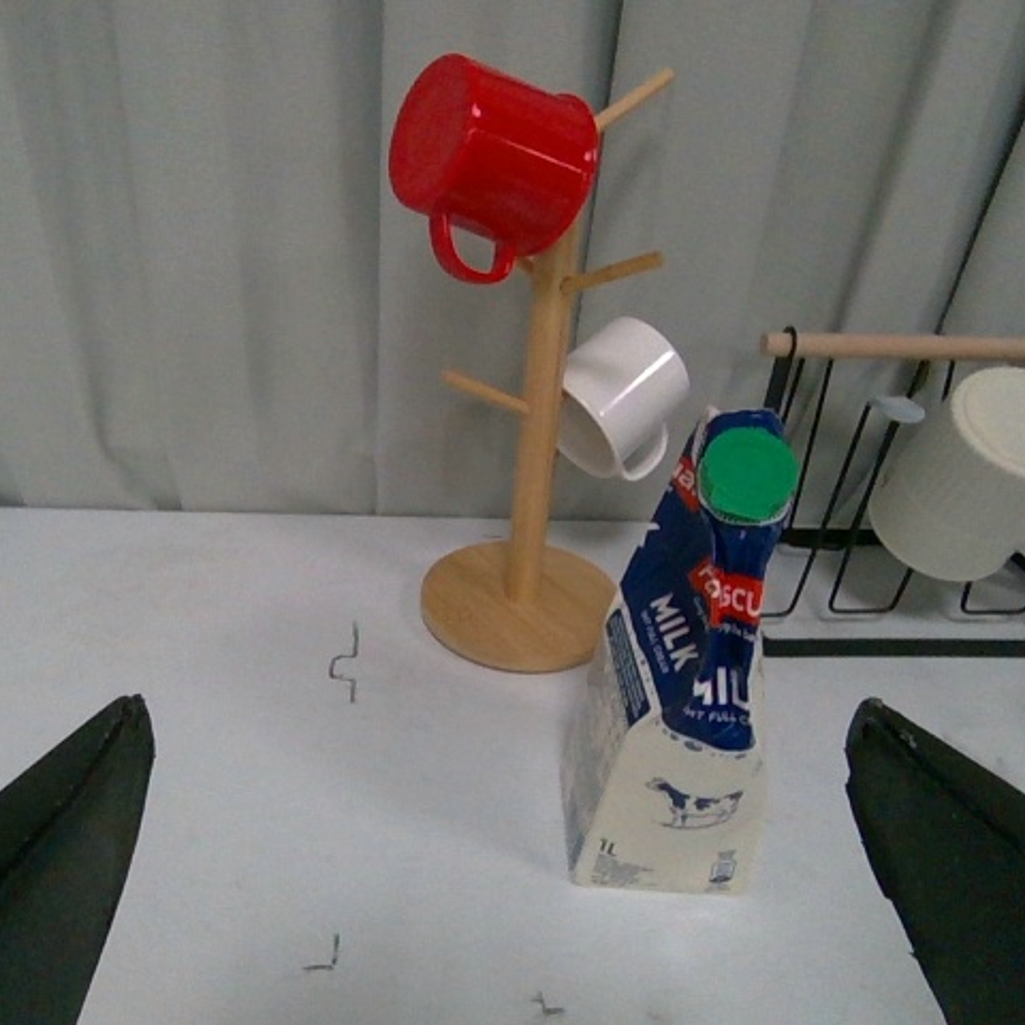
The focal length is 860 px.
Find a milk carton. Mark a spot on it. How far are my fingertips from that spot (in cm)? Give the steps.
Where the fingertips would meet: pixel (480, 706), depth: about 10.2 cm
Milk carton: pixel (684, 684), depth: about 30.3 cm
Ahead = object depth - fingertip depth = 30.3 - 10.2 = 20.1 cm
Right of the fingertips: about 9.0 cm
Down from the fingertips: about 3.5 cm
Total distance = sqrt(ahead^2 + right^2 + down^2) = sqrt(20.1^2 + 9.0^2 + 3.5^2) = 22.3 cm
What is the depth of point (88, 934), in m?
0.086
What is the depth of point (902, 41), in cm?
44.2
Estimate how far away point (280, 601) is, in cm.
54.9
